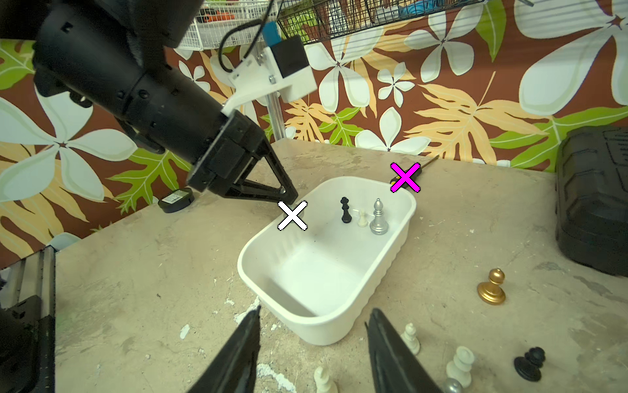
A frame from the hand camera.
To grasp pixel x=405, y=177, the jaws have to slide right.
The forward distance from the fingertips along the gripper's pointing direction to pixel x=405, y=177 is 34.9 cm.
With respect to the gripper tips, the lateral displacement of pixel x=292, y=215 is 2.5 cm left.
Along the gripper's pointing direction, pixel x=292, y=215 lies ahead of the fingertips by 16.0 cm.
